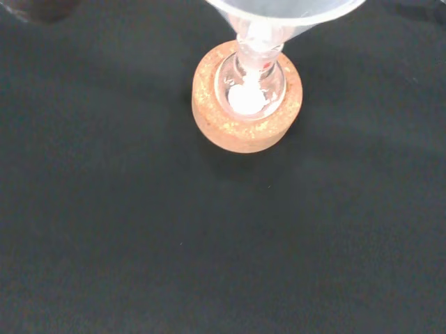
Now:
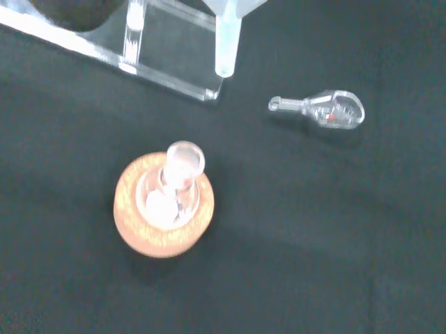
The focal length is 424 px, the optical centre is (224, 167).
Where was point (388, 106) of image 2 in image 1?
out of view
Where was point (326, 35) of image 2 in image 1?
out of view
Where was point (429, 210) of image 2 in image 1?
out of view
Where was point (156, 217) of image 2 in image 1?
[240, 109]
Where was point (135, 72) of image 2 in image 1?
out of view
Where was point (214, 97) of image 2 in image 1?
out of view
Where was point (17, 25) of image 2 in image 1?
out of view
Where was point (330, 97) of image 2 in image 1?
out of view
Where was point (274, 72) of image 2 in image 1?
out of view
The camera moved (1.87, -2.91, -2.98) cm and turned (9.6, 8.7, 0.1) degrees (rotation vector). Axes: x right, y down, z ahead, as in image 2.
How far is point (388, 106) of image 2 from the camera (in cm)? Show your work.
Same point in image 1: out of view, so can't triangulate
Estimated depth ≈ 49.6 cm
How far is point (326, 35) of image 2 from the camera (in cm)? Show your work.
Same point in image 1: out of view, so can't triangulate
Estimated depth ≈ 51.6 cm
